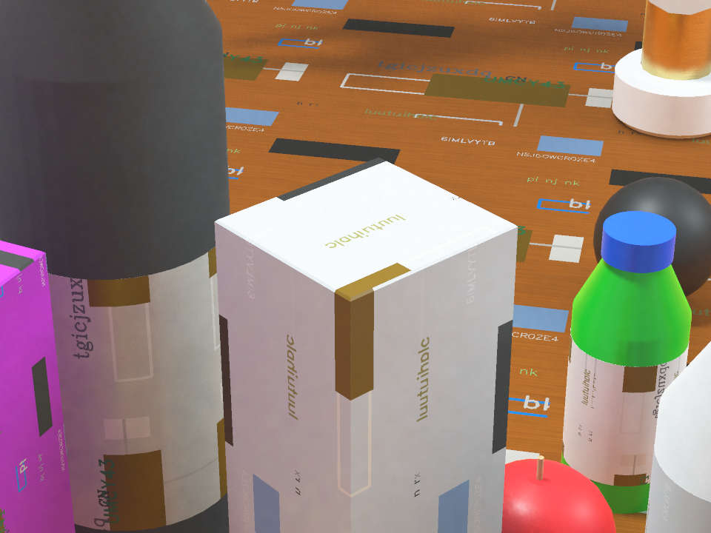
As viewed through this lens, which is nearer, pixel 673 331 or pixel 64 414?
pixel 64 414

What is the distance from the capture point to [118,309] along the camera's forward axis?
61.3cm

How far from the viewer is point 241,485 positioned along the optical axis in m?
0.616

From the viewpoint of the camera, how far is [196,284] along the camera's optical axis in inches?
24.62

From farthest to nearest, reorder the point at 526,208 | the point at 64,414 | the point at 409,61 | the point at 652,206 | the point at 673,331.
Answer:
1. the point at 409,61
2. the point at 526,208
3. the point at 652,206
4. the point at 673,331
5. the point at 64,414

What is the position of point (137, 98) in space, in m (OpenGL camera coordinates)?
(-0.075, 0.058, -0.576)

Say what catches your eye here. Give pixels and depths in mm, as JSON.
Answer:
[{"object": "bottle", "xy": [624, 357], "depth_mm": 698}]

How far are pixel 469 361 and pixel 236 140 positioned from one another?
1.704ft

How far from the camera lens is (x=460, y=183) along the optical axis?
1016 millimetres

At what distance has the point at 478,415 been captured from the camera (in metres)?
0.592

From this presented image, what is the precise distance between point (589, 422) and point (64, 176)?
10.31 inches

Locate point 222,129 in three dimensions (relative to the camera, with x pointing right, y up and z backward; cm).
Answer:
(-4.9, 5.0, -61.8)

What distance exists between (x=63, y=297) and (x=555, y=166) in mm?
487

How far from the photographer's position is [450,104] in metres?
1.117

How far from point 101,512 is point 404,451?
0.151m

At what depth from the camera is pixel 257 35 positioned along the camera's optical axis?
122.5 centimetres

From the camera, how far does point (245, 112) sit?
110.6 cm

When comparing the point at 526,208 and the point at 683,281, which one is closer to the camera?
the point at 683,281
